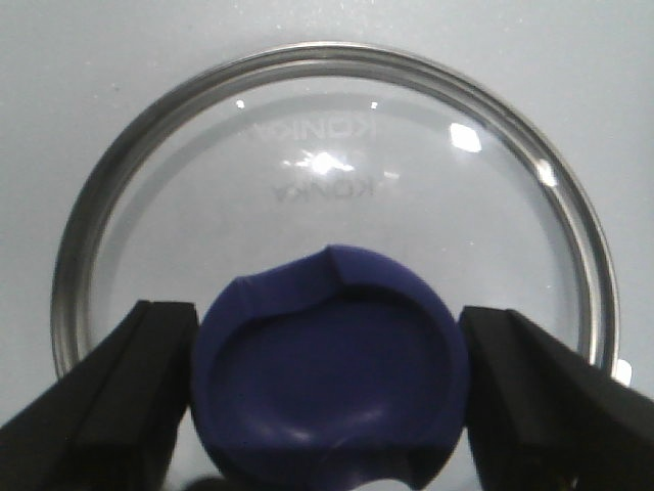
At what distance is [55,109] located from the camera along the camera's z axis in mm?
178

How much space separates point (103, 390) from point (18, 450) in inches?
0.57

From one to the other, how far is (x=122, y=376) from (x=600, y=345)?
147mm

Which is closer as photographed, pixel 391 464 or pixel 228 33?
pixel 391 464

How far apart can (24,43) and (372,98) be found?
12.5 cm

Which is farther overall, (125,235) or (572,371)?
(125,235)

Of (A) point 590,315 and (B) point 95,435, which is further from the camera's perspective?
(A) point 590,315

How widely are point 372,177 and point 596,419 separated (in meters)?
0.111

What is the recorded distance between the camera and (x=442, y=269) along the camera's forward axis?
170 mm

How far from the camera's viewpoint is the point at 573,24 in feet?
0.550

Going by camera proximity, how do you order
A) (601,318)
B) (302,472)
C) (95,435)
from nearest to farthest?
(95,435)
(302,472)
(601,318)

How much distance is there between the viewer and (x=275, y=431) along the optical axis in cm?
9.4

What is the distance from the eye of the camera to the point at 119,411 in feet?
0.246

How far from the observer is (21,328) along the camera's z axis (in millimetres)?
180

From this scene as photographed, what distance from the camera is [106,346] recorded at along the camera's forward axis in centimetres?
8.7

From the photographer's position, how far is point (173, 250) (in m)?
0.176

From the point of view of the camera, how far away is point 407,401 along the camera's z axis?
9.6 centimetres

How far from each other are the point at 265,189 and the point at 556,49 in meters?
0.108

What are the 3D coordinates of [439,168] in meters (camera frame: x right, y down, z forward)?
(0.038, -0.018, 0.170)

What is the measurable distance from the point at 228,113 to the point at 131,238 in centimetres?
5.6

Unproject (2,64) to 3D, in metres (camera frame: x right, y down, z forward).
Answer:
(-0.116, -0.056, 0.179)

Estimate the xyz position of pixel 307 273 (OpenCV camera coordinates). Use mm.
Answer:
(-4, 10, 100)

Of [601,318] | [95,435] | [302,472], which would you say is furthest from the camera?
[601,318]
